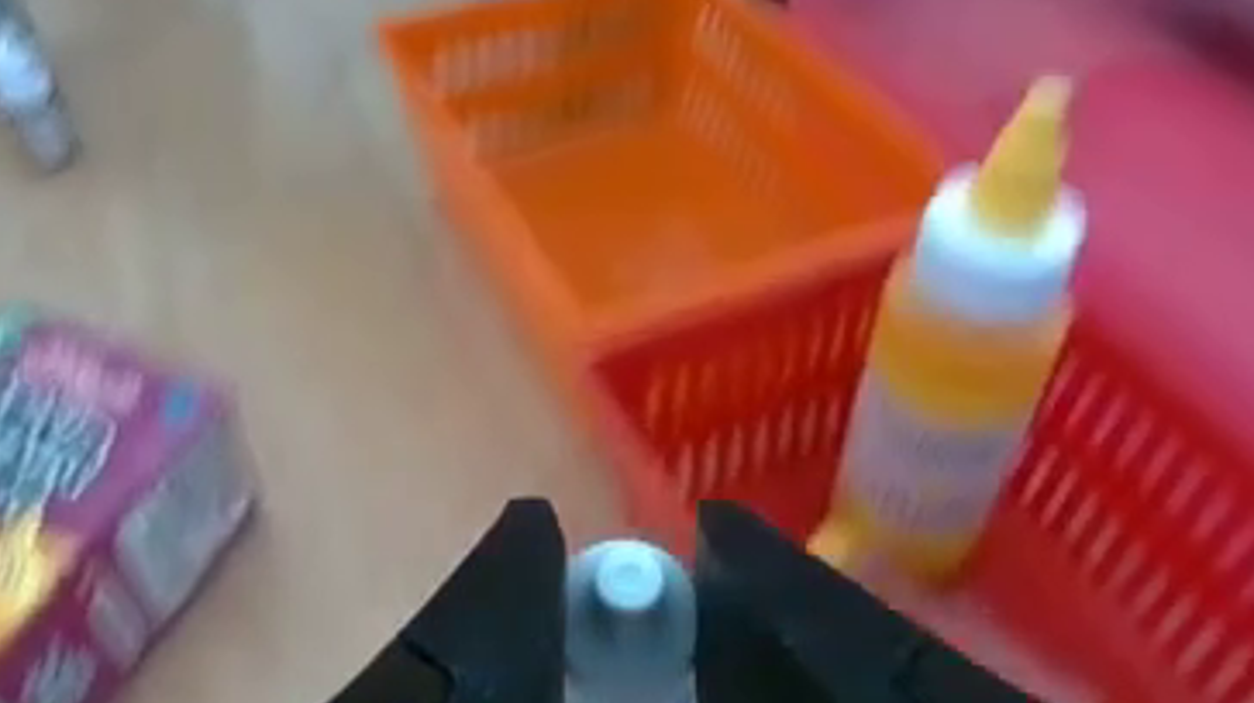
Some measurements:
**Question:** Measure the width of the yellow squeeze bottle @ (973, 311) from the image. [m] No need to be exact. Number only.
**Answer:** 0.03

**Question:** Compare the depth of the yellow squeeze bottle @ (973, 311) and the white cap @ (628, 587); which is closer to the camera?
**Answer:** white cap

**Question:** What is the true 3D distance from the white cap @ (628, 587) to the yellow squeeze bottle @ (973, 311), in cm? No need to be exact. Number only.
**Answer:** 13

